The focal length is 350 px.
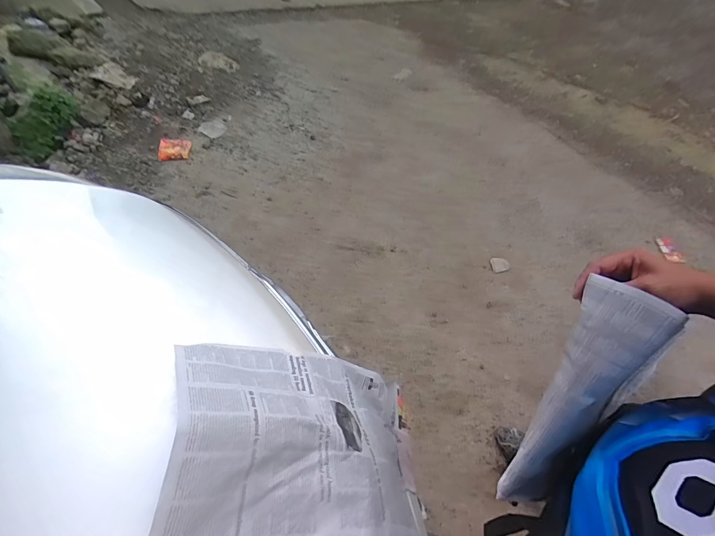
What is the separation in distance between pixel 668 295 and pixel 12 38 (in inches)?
109.95

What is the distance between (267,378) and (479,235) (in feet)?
4.779

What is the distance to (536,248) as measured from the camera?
1.754m

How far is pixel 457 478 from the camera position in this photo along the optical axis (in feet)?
3.857

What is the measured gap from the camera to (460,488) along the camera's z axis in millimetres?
1155

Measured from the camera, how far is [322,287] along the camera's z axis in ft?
5.059

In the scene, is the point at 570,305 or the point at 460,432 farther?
the point at 570,305

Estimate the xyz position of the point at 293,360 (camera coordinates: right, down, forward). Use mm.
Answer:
(-119, 173, 651)

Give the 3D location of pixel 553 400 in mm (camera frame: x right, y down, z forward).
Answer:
(235, 158, 418)

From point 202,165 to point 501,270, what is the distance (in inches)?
62.95

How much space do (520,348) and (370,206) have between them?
972 millimetres

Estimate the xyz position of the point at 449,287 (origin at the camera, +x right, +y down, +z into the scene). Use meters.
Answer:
(0.421, 0.091, 1.595)

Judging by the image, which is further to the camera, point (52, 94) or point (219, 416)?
point (52, 94)

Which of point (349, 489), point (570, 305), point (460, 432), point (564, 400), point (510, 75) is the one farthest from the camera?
point (510, 75)

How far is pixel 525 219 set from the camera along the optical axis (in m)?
1.870

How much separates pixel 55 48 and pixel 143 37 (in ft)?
1.636

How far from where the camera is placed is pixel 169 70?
211.8cm

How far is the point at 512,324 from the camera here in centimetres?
150.4

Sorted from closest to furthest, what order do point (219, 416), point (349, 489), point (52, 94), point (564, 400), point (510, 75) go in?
point (564, 400)
point (219, 416)
point (349, 489)
point (52, 94)
point (510, 75)

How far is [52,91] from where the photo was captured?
1748mm

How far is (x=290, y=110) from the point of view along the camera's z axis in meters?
2.137

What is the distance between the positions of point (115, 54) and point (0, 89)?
25.19 inches
